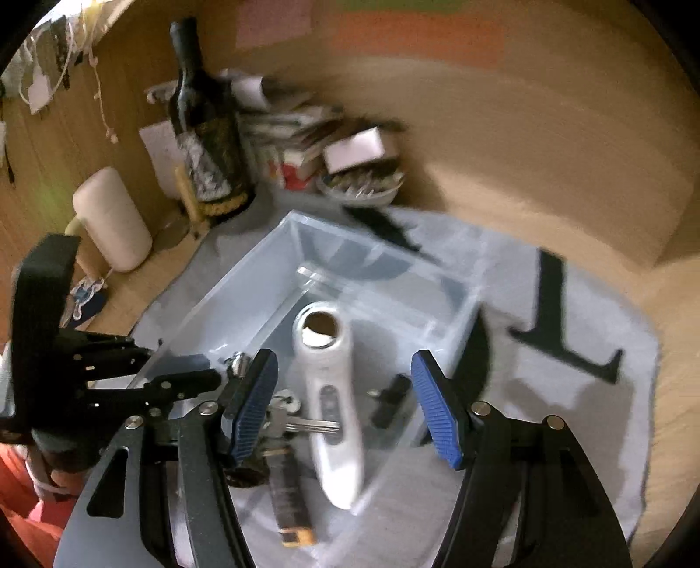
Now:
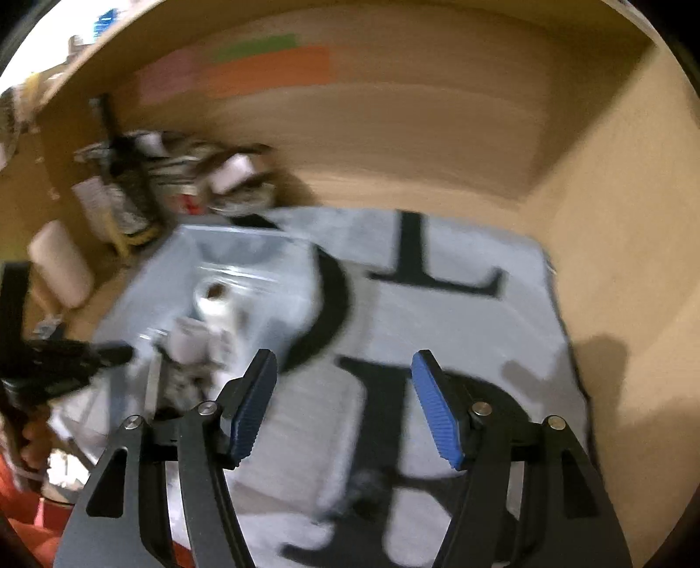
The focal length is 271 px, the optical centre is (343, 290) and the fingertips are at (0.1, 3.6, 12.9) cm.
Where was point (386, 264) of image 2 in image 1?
[526, 320]
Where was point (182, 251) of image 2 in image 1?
[278, 243]
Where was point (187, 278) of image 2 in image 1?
[281, 279]
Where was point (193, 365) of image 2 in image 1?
[286, 416]
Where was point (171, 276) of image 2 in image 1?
[261, 272]
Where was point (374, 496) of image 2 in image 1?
out of view
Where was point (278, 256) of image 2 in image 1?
[405, 279]
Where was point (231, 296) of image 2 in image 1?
[344, 329]
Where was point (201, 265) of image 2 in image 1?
[302, 267]
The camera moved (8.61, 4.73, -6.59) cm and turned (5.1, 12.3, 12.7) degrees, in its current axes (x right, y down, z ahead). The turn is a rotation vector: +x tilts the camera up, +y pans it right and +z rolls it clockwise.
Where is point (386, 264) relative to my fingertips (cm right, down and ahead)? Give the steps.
In image 1: (526, 320)
Lens distortion: too large to triangulate
Depth by eye ≈ 32.9 cm
Right of the camera = (x − centre x) × depth ÷ focal length = (386 − 343) × 32.9 ÷ 271 = 5.2 cm
Down from the camera = (y − centre y) × depth ÷ focal length = (264 − 290) × 32.9 ÷ 271 = -3.2 cm
From the fingertips = (right, down, depth) − fingertips = (5.2, -3.2, 32.9) − (0.1, 3.6, 12.9) = (5.1, -6.8, 20.0) cm
Between the fingers? no
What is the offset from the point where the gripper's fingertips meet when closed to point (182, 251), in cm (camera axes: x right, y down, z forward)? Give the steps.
In image 1: (278, 243)
Lens distortion: too large to triangulate
Depth by eye ≈ 27.6 cm
Right of the camera ≈ -18.9 cm
Down from the camera ≈ -4.6 cm
From the fingertips = (right, down, depth) − fingertips = (-18.9, -4.6, 27.6) − (0.1, 3.6, 12.9) = (-19.0, -8.2, 14.7) cm
Between the fingers? no
